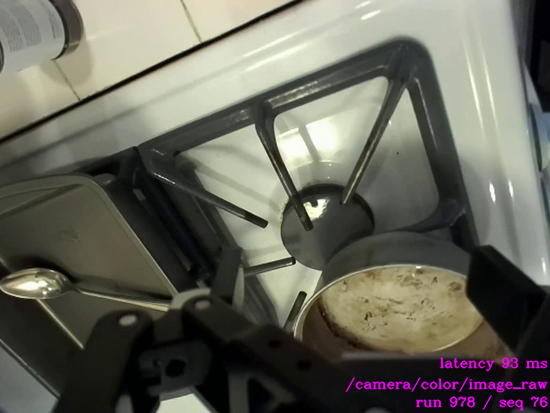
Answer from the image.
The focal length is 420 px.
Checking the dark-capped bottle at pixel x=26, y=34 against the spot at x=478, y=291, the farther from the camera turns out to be the dark-capped bottle at pixel x=26, y=34.
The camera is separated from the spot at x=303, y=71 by 29.5 cm.
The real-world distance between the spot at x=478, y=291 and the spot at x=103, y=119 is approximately 30.2 cm.
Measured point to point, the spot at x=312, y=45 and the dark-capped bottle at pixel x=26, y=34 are 17.5 cm apart.
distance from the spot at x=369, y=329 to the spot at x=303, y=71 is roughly 22.0 cm
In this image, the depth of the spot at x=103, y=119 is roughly 34.1 cm.
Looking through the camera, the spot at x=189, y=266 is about 40.2 cm away.
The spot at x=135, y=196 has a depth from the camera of 34.2 cm.
